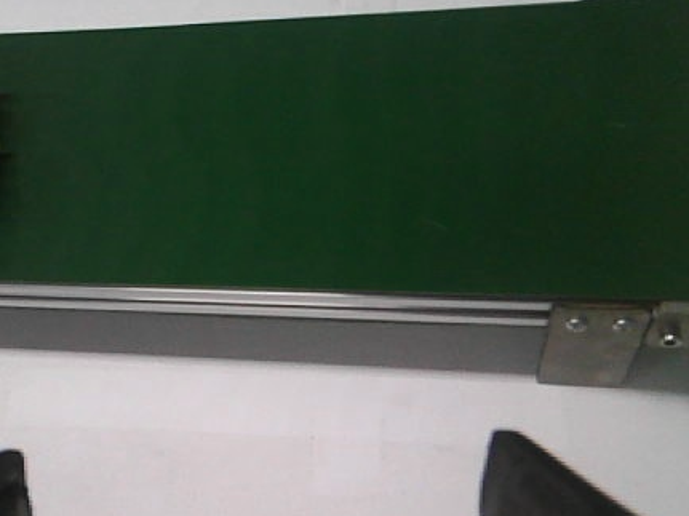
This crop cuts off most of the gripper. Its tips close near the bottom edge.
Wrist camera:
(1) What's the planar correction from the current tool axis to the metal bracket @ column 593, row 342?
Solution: Go 5.1 in to the right and 2.2 in down.
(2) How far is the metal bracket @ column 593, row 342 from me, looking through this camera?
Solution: It's about 12.0 in away.
